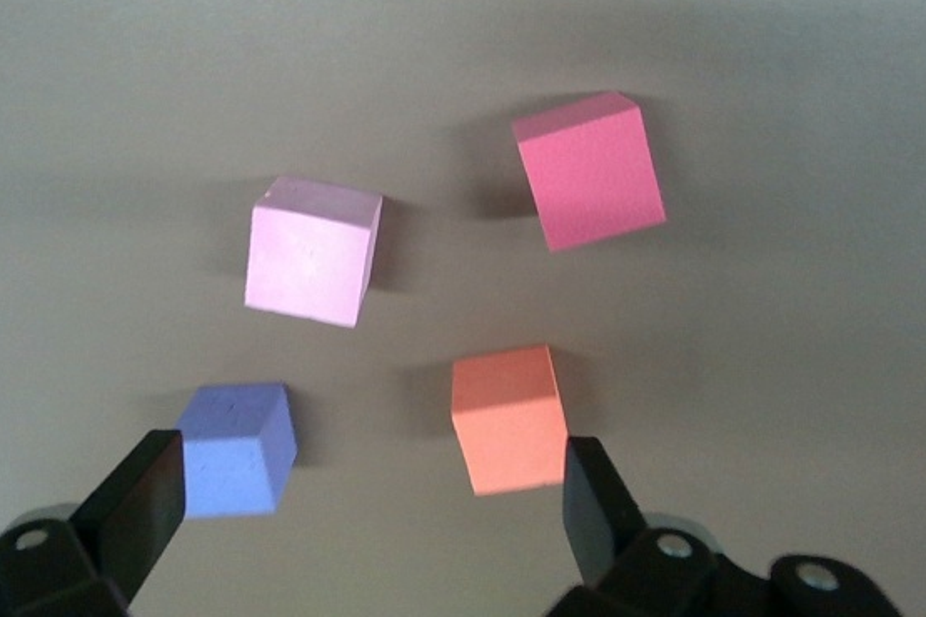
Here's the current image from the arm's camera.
tool tip to the orange block at (508, 417) ... 22.0 cm
finger alignment to the pink block at (586, 157) ... Right by 9.2 cm and up by 8.1 cm
sensor-to-pink block at (586, 157) distance ... 31.2 cm
